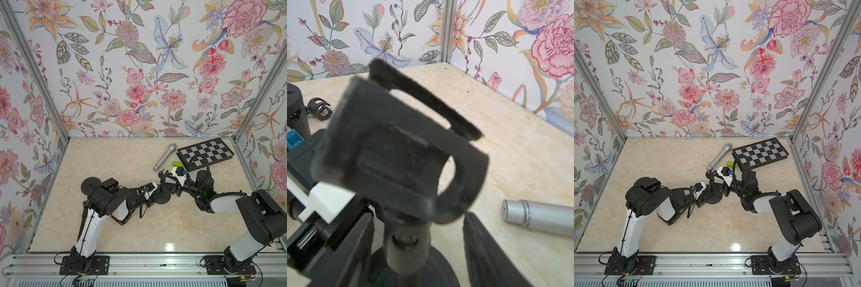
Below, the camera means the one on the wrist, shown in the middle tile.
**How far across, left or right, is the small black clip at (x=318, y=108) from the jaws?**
241 millimeters left

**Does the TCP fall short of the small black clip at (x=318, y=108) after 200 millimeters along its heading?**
yes

